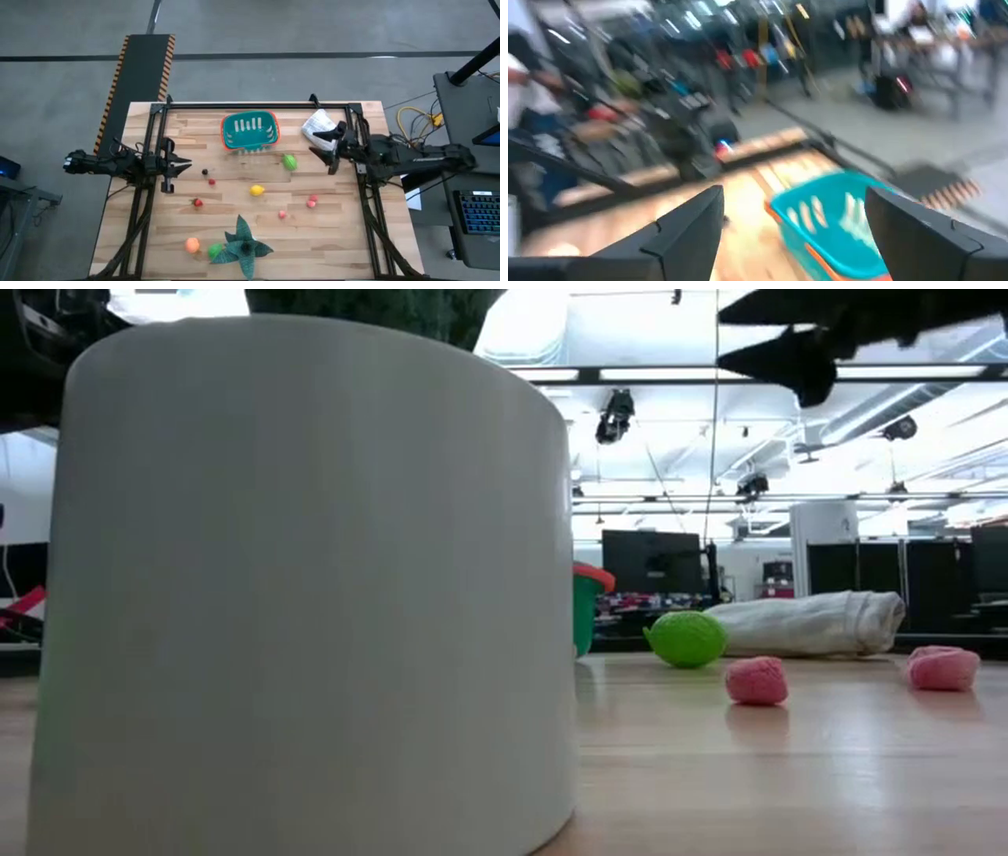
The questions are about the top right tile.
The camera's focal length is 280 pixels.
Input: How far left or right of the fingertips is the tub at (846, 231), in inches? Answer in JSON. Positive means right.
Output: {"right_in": 4.4}
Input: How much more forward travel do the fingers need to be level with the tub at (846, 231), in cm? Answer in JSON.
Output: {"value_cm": 30.5}
